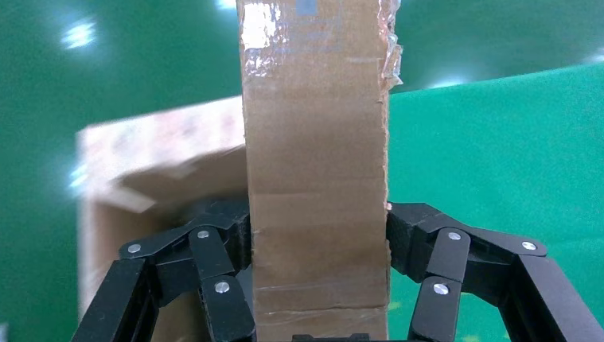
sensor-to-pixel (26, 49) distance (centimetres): 67.5
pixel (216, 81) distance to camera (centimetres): 65.2
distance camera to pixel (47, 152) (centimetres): 64.1
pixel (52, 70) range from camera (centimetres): 66.6
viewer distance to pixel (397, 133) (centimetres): 63.2
